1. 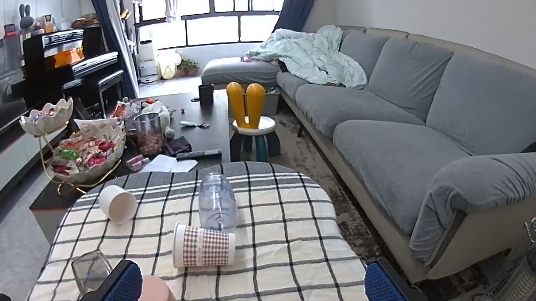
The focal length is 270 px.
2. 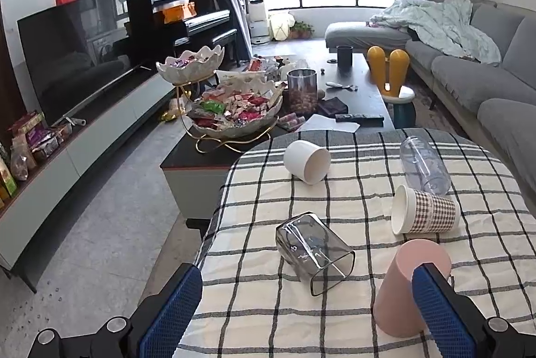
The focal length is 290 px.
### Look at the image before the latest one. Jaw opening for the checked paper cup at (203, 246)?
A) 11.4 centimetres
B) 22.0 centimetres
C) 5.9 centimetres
C)

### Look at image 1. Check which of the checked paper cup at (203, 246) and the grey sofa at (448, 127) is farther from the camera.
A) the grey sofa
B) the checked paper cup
A)

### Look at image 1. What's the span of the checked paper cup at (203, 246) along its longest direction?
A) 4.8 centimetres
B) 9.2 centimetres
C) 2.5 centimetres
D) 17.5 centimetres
B)

